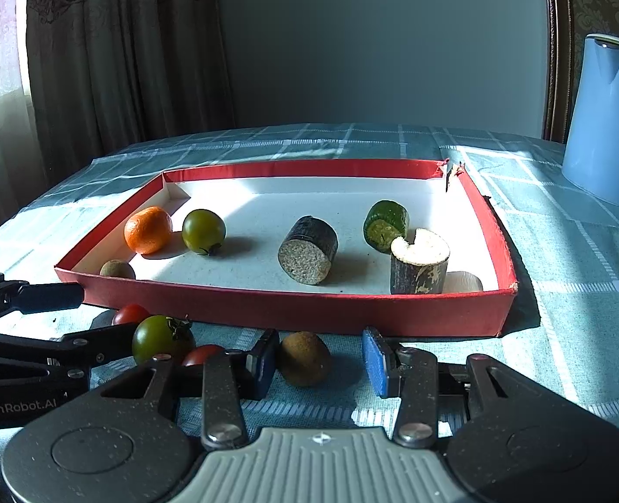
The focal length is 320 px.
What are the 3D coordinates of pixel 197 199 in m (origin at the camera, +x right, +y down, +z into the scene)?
(-0.123, -0.057, 0.340)

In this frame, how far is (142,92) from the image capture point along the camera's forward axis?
0.92 meters

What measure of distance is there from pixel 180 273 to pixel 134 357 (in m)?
0.11

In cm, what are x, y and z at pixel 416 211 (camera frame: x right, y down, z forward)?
(9.3, -3.5, 27.5)

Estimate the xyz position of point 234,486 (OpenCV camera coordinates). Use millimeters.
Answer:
(-13, 38, 42)

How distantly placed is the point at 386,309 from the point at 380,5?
110.8cm

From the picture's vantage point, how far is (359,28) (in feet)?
3.00

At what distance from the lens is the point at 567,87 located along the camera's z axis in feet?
1.99

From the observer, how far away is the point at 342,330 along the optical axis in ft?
0.54

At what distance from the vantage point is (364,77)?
3.303 feet

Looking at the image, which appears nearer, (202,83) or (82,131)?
(82,131)

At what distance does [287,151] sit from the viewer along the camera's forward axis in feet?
1.53

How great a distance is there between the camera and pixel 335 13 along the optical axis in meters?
0.92

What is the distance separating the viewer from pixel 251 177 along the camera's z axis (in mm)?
329

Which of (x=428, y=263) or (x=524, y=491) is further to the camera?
(x=428, y=263)

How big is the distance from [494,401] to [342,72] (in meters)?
1.18

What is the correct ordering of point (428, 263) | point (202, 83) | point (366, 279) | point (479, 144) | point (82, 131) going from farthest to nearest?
point (202, 83)
point (82, 131)
point (479, 144)
point (366, 279)
point (428, 263)

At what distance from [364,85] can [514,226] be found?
37.78 inches

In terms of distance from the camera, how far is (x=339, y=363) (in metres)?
0.15

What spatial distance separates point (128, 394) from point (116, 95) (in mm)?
1045

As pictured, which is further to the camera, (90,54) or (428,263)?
(90,54)

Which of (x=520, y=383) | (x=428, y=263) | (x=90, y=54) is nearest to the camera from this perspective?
(x=520, y=383)

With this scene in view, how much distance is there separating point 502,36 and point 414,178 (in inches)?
34.07
